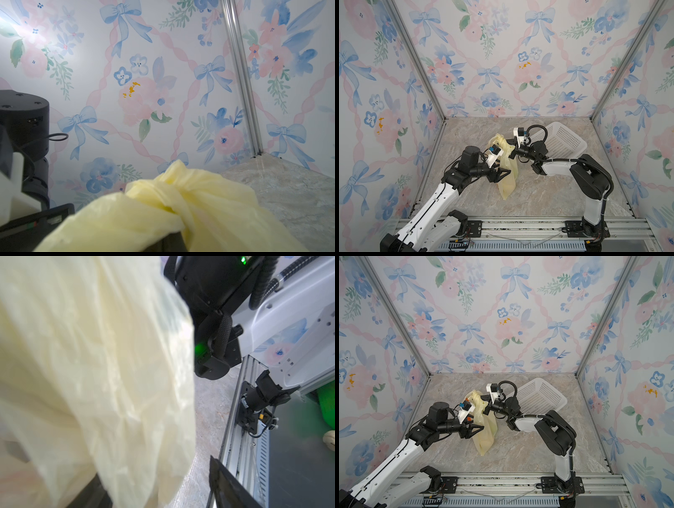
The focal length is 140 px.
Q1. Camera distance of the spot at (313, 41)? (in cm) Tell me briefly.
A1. 36.7 cm from the camera.

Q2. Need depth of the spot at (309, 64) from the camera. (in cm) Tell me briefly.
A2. Around 38.9 cm.

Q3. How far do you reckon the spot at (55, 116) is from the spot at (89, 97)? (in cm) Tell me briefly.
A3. They're about 13.6 cm apart.

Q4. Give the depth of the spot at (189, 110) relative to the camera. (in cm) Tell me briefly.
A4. Looks like 59.0 cm.

